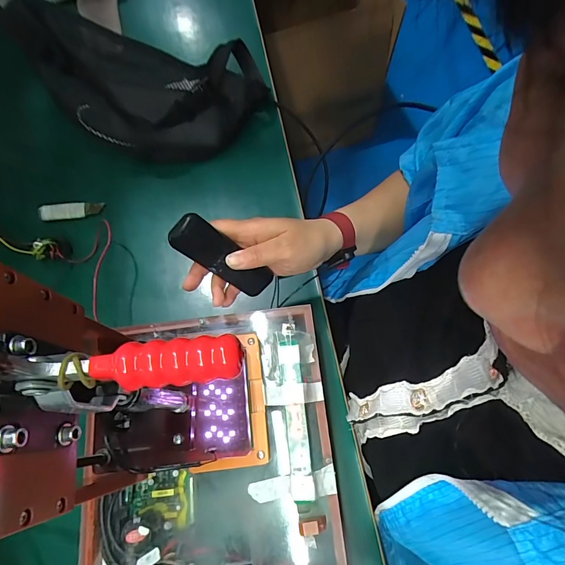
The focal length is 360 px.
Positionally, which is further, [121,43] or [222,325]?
[121,43]

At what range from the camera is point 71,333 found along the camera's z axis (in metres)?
0.228

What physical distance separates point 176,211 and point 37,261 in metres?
0.197

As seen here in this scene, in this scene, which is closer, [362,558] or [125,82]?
[362,558]

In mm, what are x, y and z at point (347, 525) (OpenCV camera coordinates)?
(70, 260, 369)

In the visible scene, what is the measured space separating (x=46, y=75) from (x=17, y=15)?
59mm

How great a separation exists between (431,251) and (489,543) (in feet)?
0.610

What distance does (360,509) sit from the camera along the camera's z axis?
38.1 cm

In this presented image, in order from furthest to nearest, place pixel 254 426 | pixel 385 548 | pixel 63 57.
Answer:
pixel 63 57 > pixel 385 548 > pixel 254 426

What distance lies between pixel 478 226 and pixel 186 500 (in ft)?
1.245

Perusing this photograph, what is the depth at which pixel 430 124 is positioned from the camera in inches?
15.53

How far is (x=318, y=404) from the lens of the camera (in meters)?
0.351

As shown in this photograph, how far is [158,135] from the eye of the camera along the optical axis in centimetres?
53.2

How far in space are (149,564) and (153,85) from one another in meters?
0.552

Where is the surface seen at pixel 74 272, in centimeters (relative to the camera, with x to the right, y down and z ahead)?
(-28.5, -1.3, 50.5)

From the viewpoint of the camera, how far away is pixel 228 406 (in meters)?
0.338

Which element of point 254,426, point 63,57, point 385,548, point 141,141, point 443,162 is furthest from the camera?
point 141,141

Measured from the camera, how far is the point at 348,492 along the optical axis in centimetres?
38.6

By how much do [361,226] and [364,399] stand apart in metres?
0.183

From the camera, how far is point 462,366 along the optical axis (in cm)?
23.9

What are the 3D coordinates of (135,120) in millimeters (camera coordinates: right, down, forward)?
(-200, -219, 514)

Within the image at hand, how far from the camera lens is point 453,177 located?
0.247m
